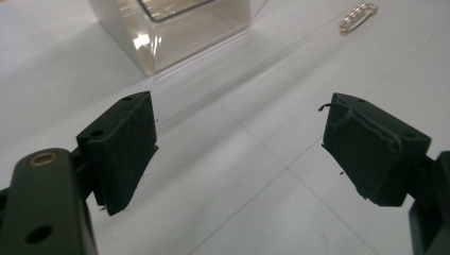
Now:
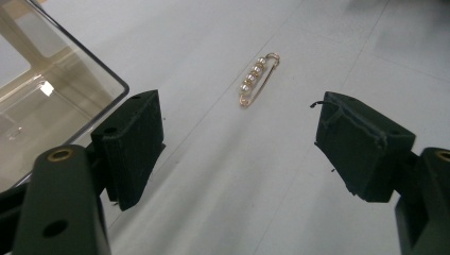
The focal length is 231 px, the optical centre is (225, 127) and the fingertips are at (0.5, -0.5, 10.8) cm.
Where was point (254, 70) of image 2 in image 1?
[356, 10]
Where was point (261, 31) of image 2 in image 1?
out of view
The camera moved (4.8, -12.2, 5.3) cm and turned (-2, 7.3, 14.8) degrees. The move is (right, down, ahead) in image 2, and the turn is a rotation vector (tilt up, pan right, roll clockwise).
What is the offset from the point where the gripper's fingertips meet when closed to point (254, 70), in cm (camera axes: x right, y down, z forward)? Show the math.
Match in image 1: (356, 10)
Lens distortion: small
Without the rotation = (356, 10) rotated by (2, -7.3, -14.8) degrees = (289, -19)
Disparity in y = -19 − 70 = -89 px
Pixels from centre = -19 − 127 = -146 px
Depth = (focal length × move down − pixels from centre × move ahead) ÷ disparity = (231 × (-12.2) − (-146) × 5.3) ÷ (-89) = (-2818.2 − (-773.8)) ÷ (-89) = -2044.4 ÷ (-89) = 23.0 cm
Right of the camera = (x − centre x) × depth ÷ focal length = (254 − 225) × 23.0 ÷ 231 = 2.9 cm
Down from the camera = (y − centre y) × depth ÷ focal length = (70 − 127) × 23.0 ÷ 231 = -5.7 cm
Offset = (right, down, depth) − fingertips = (2.9, -5.7, 23.0) − (0.5, -0.5, 10.8) = (2.4, -5.2, 12.2) cm
Between the fingers? no
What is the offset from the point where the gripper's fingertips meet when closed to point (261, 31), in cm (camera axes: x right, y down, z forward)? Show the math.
Match in image 1: out of view, so can't triangulate
Estimated depth ≈ 27.0 cm
Right of the camera = (x − centre x) × depth ÷ focal length = (261 − 225) × 27.0 ÷ 231 = 4.2 cm
Down from the camera = (y − centre y) × depth ÷ focal length = (31 − 127) × 27.0 ÷ 231 = -11.2 cm
Offset = (right, down, depth) − fingertips = (4.2, -11.2, 27.0) − (0.5, -0.5, 10.8) = (3.7, -10.7, 16.2) cm
Between the fingers? no
